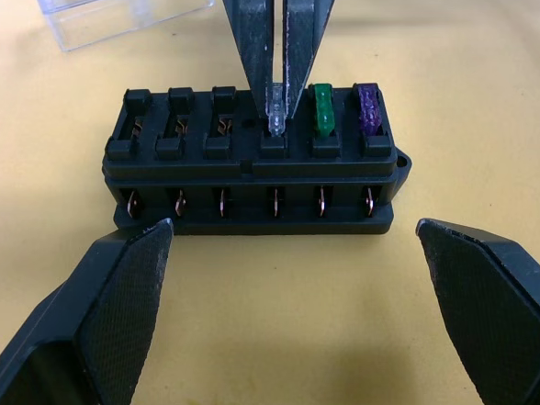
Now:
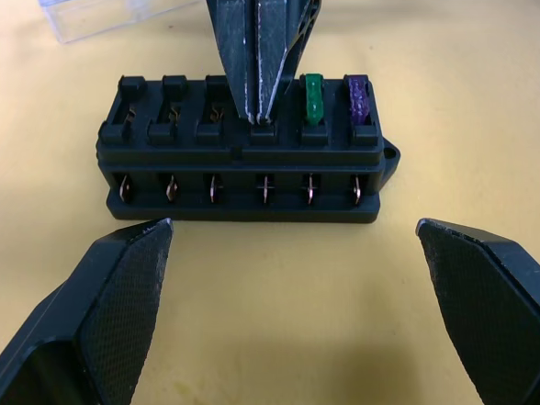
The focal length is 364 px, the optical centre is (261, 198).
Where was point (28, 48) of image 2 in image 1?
[29, 57]
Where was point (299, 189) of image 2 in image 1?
[311, 201]
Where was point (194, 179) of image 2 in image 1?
[203, 193]
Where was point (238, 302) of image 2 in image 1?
[249, 318]
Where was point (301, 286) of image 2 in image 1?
[313, 301]
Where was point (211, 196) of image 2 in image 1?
[221, 211]
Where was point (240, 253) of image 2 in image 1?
[250, 267]
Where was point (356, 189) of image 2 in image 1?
[369, 200]
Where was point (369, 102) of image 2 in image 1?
[381, 111]
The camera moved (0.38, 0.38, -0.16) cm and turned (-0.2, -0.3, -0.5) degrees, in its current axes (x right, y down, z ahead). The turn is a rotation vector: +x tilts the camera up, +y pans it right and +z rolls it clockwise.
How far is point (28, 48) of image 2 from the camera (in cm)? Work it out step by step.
Same point in image 1: (29, 57)
Lens distortion: small
With the camera's turn undone = (29, 57) rotated by (0.2, 0.3, 0.5) degrees = (33, 54)
Parallax in y = 54 - 48 = 6 px, too small to triangulate
Depth by eye: about 19.7 cm
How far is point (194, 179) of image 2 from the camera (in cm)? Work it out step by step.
Same point in image 1: (203, 193)
Lens distortion: small
With the camera's turn undone = (203, 193) rotated by (0.2, 0.3, 0.5) degrees = (205, 191)
Parallax in y = 191 - 179 = 12 px
Pixels from centre = 191 - 198 = -7 px
Depth = (focal length * move down - pixels from centre * move ahead) / parallax = (364 * 0.38 - (-7) * (-0.16)) / 12 = (138.32 - 1.12) / 12 = 137.2 / 12 = 11.4 cm
